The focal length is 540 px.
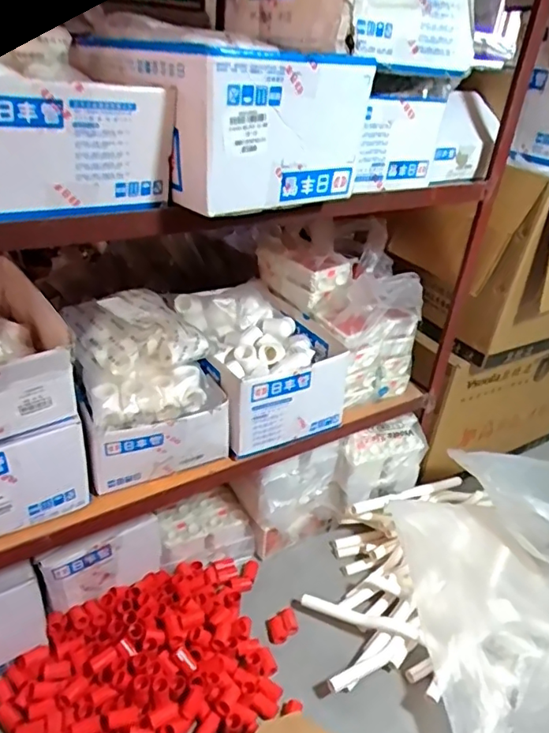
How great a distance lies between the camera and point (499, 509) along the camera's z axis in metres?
1.115

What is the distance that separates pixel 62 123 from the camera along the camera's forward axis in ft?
1.567

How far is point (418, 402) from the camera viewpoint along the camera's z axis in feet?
3.417

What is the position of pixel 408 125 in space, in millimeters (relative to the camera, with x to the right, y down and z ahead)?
(172, -309, 697)

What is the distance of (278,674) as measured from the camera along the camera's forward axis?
2.838 feet

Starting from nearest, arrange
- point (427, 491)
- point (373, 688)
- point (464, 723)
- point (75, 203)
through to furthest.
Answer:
point (75, 203) < point (464, 723) < point (373, 688) < point (427, 491)

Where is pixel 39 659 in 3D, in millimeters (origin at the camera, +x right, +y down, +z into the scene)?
(-365, 456, 842)

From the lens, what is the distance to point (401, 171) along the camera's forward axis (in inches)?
28.66

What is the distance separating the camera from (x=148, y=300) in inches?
31.87

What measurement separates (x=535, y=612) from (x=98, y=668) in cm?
71.8

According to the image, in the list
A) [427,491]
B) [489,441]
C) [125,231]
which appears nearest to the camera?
[125,231]

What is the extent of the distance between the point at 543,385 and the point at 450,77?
0.850 meters

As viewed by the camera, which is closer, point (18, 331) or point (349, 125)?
point (349, 125)

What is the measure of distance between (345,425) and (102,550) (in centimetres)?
45.3

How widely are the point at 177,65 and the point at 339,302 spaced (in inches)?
19.61

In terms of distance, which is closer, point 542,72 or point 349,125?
point 349,125

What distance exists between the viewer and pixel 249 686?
833 millimetres

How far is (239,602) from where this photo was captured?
3.155ft

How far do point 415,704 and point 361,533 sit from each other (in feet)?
1.092

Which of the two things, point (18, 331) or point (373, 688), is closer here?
point (18, 331)

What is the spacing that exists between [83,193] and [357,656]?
805 mm

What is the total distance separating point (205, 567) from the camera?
102.4 centimetres

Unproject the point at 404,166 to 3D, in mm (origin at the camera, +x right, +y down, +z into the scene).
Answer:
(174, -269, 727)
